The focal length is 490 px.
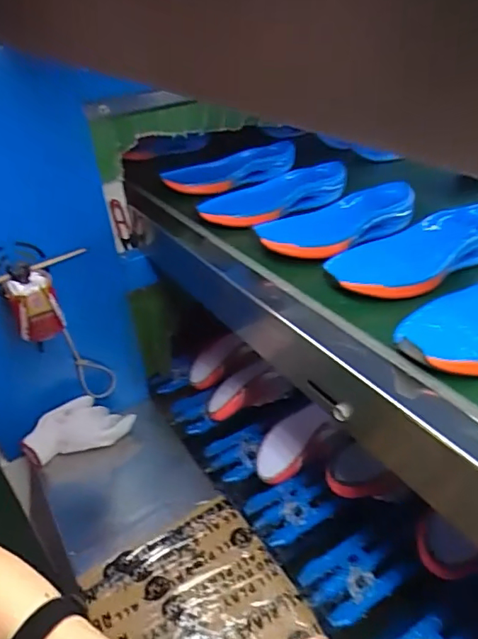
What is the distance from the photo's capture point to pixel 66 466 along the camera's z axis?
0.88m

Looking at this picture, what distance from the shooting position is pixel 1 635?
34.2 centimetres

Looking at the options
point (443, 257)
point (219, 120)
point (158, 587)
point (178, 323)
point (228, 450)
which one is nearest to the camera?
point (443, 257)

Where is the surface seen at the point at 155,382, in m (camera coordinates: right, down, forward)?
(-0.176, 0.133, 1.034)

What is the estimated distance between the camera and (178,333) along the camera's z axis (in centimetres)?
100.7

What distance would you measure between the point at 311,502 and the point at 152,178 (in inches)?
26.10

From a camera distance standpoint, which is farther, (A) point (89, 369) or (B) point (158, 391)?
(B) point (158, 391)

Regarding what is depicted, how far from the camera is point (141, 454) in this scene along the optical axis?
3.117 feet

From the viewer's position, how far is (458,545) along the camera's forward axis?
56.7 centimetres

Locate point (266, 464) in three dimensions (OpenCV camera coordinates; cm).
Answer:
(4.7, 24.6, 83.5)

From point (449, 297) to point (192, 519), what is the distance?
0.50 metres

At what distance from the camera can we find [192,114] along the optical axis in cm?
80.6

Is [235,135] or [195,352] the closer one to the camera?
[235,135]

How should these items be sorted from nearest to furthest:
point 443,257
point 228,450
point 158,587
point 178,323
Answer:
1. point 443,257
2. point 158,587
3. point 228,450
4. point 178,323

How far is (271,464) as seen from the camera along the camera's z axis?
83.0cm

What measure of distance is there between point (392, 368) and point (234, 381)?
1.777ft

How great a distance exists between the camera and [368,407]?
0.66 meters

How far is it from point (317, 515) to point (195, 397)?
339mm

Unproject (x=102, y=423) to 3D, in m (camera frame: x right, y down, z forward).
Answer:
(-0.241, 0.183, 0.864)

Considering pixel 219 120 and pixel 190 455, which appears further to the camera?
pixel 190 455

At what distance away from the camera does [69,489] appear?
0.98 m

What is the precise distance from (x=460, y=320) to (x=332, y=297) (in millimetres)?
136

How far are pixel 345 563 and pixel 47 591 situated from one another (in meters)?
0.46
